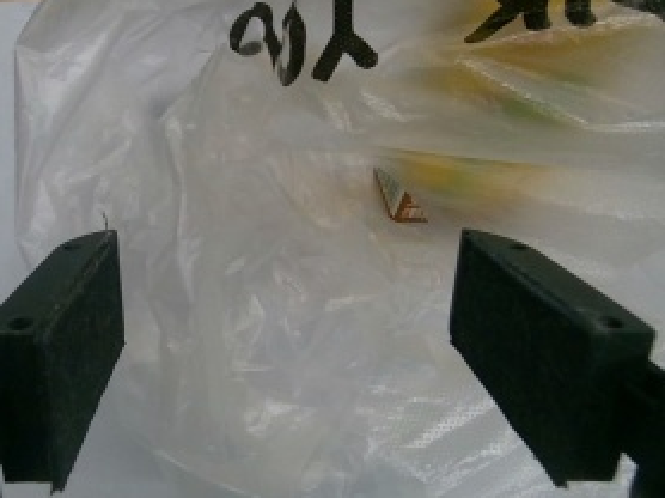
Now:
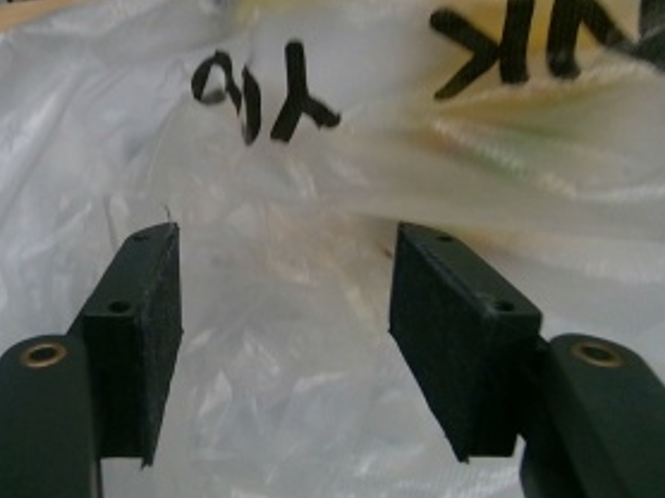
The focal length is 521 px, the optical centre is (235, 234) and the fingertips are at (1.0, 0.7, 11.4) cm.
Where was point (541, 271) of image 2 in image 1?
[546, 210]
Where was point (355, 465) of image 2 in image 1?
[373, 384]
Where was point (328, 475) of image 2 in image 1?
[350, 391]
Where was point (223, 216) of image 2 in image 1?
[249, 164]
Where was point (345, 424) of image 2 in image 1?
[366, 349]
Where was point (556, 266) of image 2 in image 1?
[559, 205]
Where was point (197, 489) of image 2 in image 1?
[233, 397]
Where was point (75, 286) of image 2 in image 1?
[114, 216]
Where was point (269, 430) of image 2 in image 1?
[301, 346]
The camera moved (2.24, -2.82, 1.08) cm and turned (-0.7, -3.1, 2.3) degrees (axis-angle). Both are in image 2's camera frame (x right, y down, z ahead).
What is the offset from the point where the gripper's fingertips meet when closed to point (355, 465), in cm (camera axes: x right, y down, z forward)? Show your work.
Same point in image 1: (373, 384)
Lens distortion: small
Corrected for the turn = (373, 384) rotated by (0.7, 3.1, -2.3) degrees = (409, 373)
Shift in y = 373 - 465 = -92 px
Pixels from centre = 373 - 234 = 139 px
Depth = (focal length * move down - pixels from centre * move ahead) / shift = (521 * (-2.82) - 139 * 1.08) / (-92) = (-1469.22 - 150.12) / (-92) = -1619.34 / (-92) = 17.6 cm
Right of the camera = (x - centre x) * depth / focal length = (355 - 235) * 17.6 / 521 = 4.1 cm
Down from the camera = (y - centre y) * depth / focal length = (465 - 234) * 17.6 / 521 = 7.8 cm
Offset = (right, down, depth) - fingertips = (4.1, 7.8, 17.6) - (1.0, 0.7, 11.4) = (3.1, 7.1, 6.2) cm
Would the fingertips close on that exact spot? no
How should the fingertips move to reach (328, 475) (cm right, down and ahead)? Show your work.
Same point in image 1: (350, 391)
Lens distortion: small
Corrected for the turn = (350, 391) rotated by (0.7, 3.1, -2.3) degrees = (386, 381)
Shift in y = 381 - 475 = -94 px
Pixels from centre = 381 - 234 = 147 px
Depth = (focal length * move down - pixels from centre * move ahead) / shift = (521 * (-2.82) - 147 * 1.08) / (-94) = (-1469.22 - 158.76) / (-94) = -1627.98 / (-94) = 17.3 cm
Right of the camera = (x - centre x) * depth / focal length = (328 - 235) * 17.3 / 521 = 3.1 cm
Down from the camera = (y - centre y) * depth / focal length = (475 - 234) * 17.3 / 521 = 8.0 cm
Offset = (right, down, depth) - fingertips = (3.1, 8.0, 17.3) - (1.0, 0.7, 11.4) = (2.1, 7.3, 5.9) cm
Would the fingertips close on that exact spot? no
